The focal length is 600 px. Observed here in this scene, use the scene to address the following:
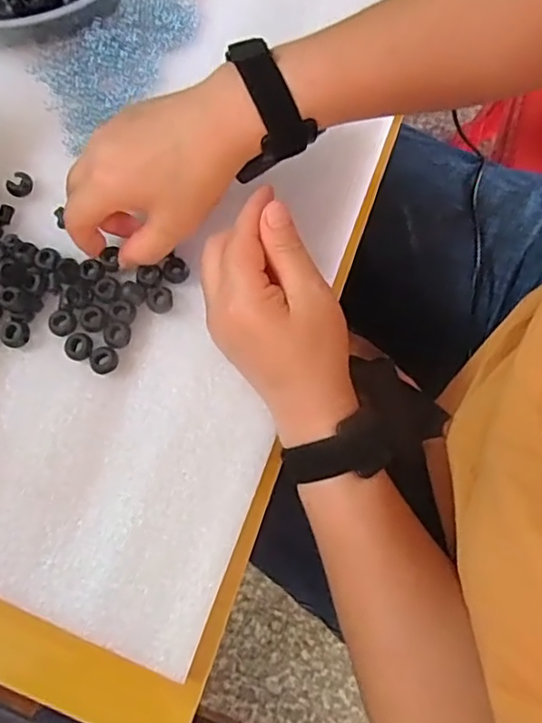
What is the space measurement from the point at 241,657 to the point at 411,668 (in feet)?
1.776

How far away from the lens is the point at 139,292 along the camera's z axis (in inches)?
15.43

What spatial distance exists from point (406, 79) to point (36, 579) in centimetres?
36.4

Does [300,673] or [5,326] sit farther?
[300,673]

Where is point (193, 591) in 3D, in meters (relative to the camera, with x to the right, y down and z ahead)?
(-0.046, 0.131, 0.367)

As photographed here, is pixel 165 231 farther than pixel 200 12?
No

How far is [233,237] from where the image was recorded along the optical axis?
33.8cm

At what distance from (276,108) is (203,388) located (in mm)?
181

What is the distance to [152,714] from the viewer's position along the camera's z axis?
0.365m

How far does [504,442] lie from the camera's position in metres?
0.299

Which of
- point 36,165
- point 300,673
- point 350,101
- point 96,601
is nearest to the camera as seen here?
point 350,101

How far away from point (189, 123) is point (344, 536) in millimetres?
249

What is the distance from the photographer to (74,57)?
1.413ft

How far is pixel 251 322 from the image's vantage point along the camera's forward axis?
32.5cm

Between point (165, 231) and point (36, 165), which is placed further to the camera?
point (36, 165)

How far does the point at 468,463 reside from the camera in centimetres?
36.8

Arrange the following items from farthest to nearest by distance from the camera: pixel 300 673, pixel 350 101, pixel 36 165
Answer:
pixel 300 673 → pixel 36 165 → pixel 350 101

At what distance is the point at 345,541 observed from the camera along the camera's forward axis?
34.8 centimetres

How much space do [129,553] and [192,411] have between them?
0.091 meters

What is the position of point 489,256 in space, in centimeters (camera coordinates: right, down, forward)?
(17.2, -8.6, 46.4)

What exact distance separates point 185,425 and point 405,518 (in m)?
0.145

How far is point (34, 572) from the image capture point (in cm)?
37.0

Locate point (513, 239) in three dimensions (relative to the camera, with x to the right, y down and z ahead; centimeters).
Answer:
(19.1, -10.0, 46.5)
